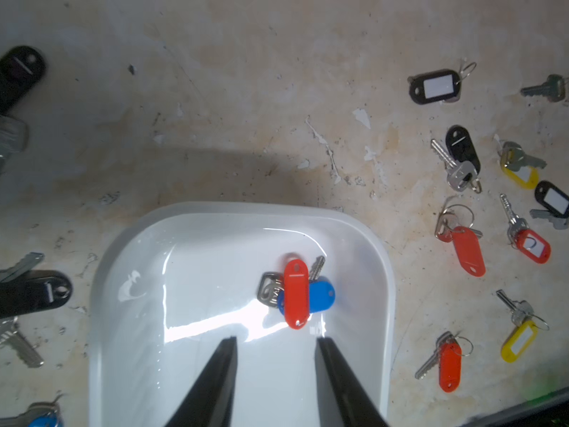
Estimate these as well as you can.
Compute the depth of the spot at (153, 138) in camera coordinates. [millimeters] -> 172 millimeters
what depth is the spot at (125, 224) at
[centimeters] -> 17.1 centimeters
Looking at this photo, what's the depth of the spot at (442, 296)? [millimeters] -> 228 millimeters
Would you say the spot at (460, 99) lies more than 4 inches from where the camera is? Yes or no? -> yes
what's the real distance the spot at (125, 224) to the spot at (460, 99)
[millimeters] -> 300 millimeters
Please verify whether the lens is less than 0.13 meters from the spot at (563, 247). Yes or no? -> no
